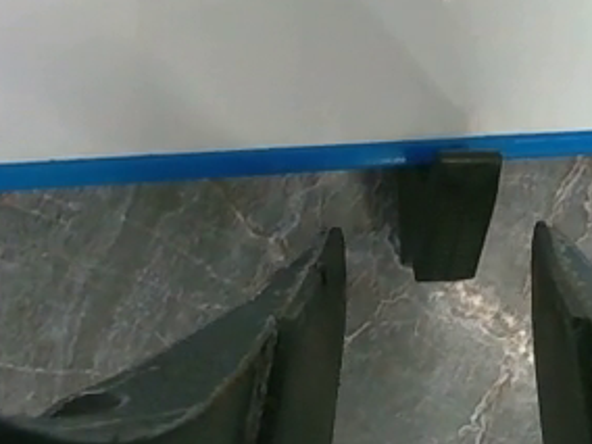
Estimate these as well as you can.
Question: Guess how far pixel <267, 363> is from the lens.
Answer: Roughly 99 millimetres

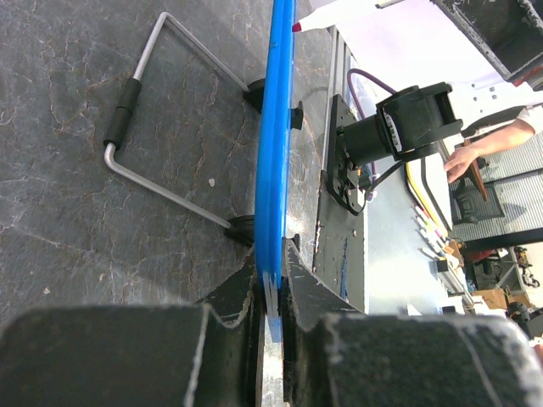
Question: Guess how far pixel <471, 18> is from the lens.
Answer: Roughly 152 millimetres

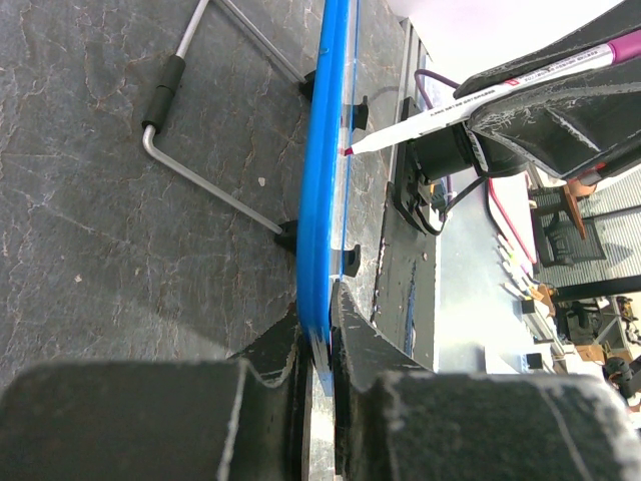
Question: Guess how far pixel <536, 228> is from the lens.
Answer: Roughly 4152 millimetres

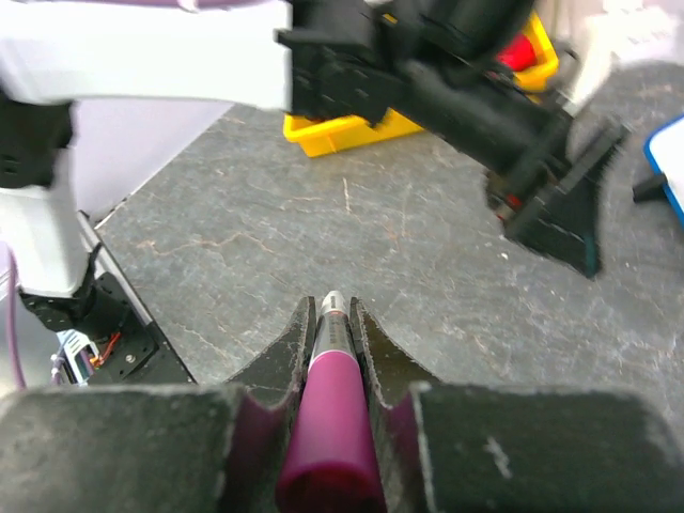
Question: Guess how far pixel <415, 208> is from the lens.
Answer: Roughly 542 millimetres

